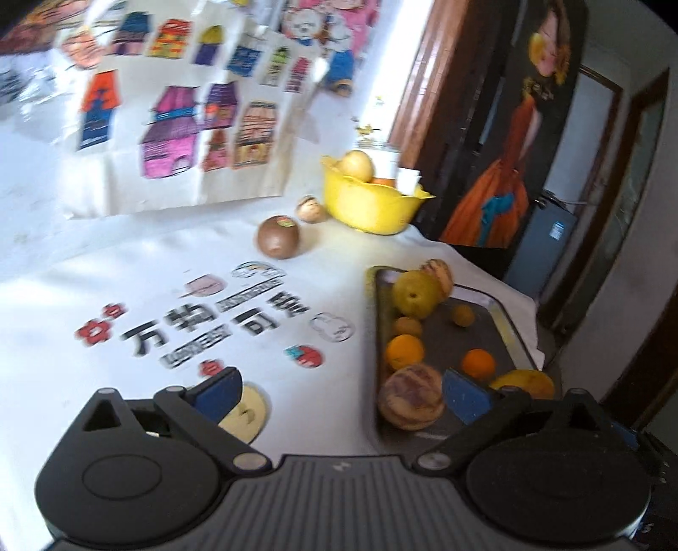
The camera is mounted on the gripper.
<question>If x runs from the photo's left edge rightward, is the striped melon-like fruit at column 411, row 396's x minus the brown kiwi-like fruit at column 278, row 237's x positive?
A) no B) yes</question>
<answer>B</answer>
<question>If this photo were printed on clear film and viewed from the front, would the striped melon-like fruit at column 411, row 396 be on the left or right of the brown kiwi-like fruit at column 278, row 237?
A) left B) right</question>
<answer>B</answer>
